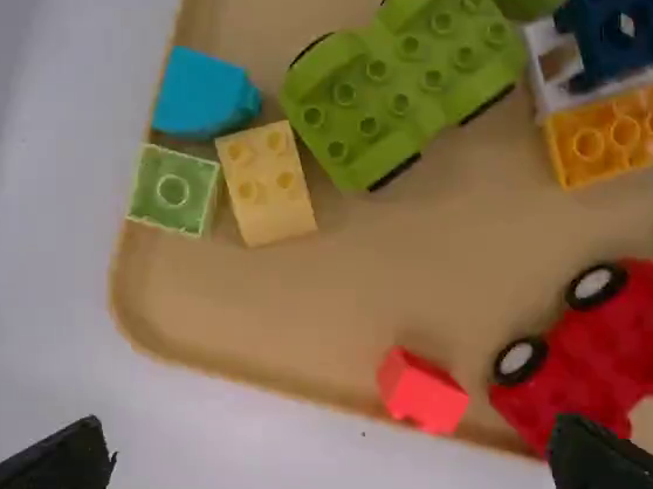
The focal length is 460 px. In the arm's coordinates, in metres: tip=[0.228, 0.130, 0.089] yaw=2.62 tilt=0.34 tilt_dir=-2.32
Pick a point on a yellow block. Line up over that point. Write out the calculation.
Yellow block: at (266, 183)
Where the gripper would land: (309, 313)
Offset right in the picture ~ -0.017 m
Offset up in the picture ~ 0.060 m
Picture right, in the arm's axes = (cos(yaw), sin(yaw)) = (cos(2.62), sin(2.62)) = (-0.867, 0.498)
Picture up, in the arm's axes = (-sin(yaw), cos(yaw)) = (-0.498, -0.867)
Move = offset right * picture right + offset up * picture up = -0.017 * (-0.867, 0.498) + 0.060 * (-0.498, -0.867) = (-0.015, -0.060) m
Goal = tip + move = (0.228, 0.130) + (-0.015, -0.060) = (0.213, 0.070) m
Distance to move = sqrt((-0.015)**2 + (-0.060)**2) = 0.062 m
Already lined up (within 0.02 m)? 0.062 >= 0.02, so no
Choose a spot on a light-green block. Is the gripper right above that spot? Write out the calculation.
Light-green block: at (172, 192)
Where the gripper would land: (309, 313)
Offset right in the picture ~ -0.057 m
Offset up in the picture ~ 0.057 m
Picture right, in the arm's axes = (cos(yaw), sin(yaw)) = (cos(2.62), sin(2.62)) = (-0.867, 0.498)
Picture up, in the arm's axes = (-sin(yaw), cos(yaw)) = (-0.498, -0.867)
Move = offset right * picture right + offset up * picture up = -0.057 * (-0.867, 0.498) + 0.057 * (-0.498, -0.867) = (0.021, -0.078) m
Goal = tip + move = (0.228, 0.130) + (0.021, -0.078) = (0.249, 0.052) m
Distance to move = sqrt(0.021**2 + (-0.078)**2) = 0.081 m
Lined up (within 0.02 m)? 0.081 >= 0.02, so no
